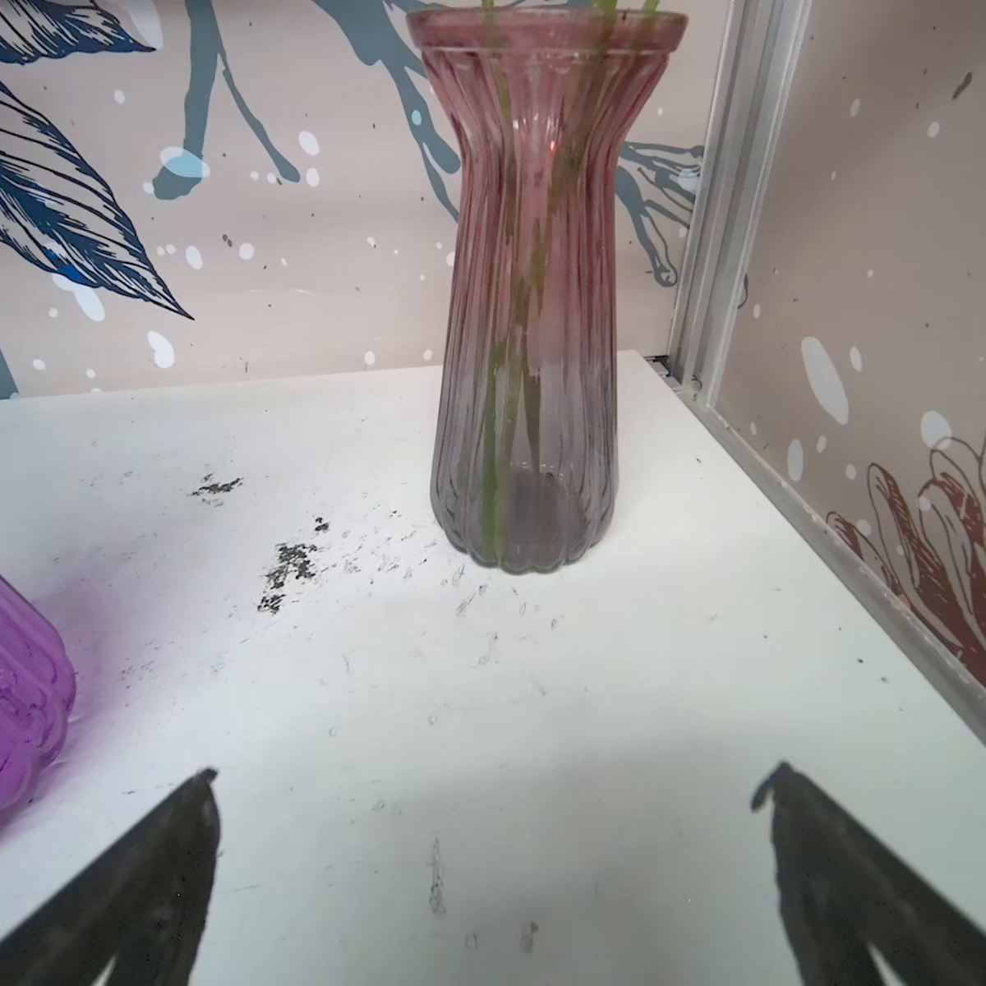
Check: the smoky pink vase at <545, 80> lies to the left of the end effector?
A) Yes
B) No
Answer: B
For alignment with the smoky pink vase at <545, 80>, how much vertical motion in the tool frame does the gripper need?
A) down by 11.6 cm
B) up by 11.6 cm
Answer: B
